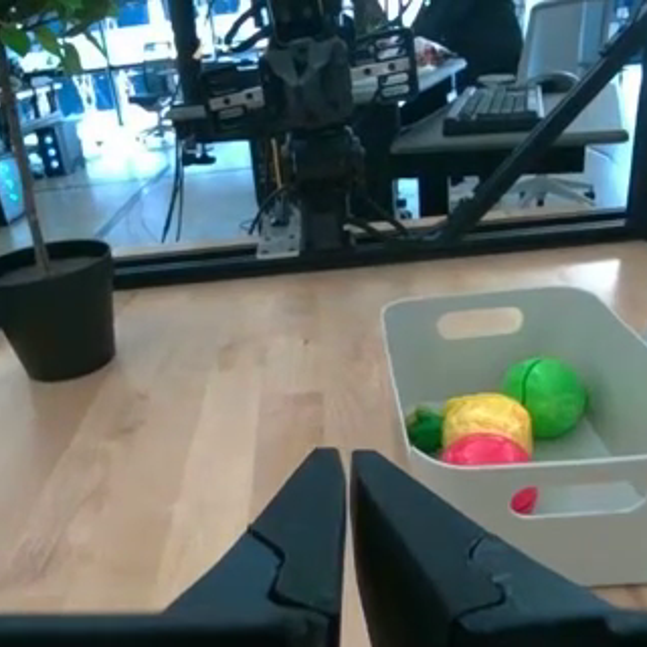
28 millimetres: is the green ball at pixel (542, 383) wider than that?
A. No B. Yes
B.

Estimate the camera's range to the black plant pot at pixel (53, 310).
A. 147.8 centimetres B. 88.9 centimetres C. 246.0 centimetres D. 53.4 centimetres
D.

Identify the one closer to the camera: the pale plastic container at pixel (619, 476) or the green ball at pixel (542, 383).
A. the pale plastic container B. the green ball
A.

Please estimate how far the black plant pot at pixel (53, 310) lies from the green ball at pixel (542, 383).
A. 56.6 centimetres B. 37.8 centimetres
B.

